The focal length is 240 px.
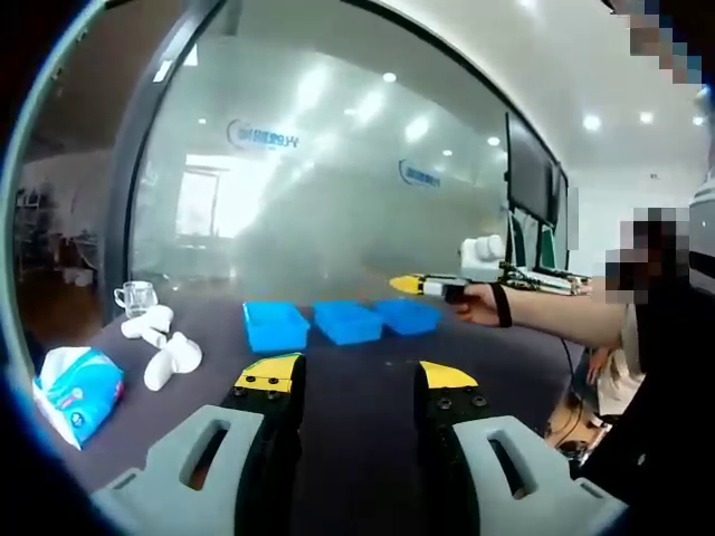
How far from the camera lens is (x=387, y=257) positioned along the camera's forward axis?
2.963 ft

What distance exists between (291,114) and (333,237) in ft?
1.48

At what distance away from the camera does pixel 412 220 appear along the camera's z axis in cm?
95.1

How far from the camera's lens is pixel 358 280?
85.0 cm

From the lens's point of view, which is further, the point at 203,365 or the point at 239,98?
the point at 239,98

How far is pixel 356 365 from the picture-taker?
0.40m

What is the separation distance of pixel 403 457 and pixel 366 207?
30.23 inches

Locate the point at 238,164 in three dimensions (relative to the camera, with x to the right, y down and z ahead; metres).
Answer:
(-0.376, -0.289, 0.596)

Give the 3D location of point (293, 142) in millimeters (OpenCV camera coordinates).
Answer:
(-227, -382, 670)

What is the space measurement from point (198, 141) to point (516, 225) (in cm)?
122.7

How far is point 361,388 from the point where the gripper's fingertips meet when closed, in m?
0.24

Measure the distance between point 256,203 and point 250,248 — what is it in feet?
0.44

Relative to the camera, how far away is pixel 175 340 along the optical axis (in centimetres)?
26.3

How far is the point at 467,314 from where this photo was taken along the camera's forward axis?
373 millimetres

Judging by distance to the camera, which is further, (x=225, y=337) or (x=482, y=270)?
(x=225, y=337)

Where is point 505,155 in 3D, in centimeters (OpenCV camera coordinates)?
(101.4, -74.9, 134.1)

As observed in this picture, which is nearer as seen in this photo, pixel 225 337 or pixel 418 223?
pixel 225 337

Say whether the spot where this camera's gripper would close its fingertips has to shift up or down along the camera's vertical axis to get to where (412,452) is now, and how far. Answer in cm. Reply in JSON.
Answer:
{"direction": "down", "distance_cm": 15.7}

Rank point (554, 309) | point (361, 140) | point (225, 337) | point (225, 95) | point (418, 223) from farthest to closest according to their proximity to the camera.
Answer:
point (418, 223) > point (361, 140) > point (225, 95) > point (225, 337) > point (554, 309)

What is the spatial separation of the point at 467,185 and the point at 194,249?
4.064 ft

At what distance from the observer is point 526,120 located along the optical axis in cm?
150.4

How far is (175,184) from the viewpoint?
0.50m

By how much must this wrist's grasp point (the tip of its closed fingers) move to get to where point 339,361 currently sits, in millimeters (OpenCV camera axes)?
(-43, 135, 281)

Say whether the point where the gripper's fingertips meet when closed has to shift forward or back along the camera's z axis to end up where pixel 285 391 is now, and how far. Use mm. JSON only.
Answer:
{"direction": "back", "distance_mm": 43}

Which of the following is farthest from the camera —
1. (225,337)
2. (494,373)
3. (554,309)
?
(225,337)

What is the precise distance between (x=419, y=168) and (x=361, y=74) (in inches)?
19.13

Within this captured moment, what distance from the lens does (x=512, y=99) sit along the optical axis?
1380 millimetres
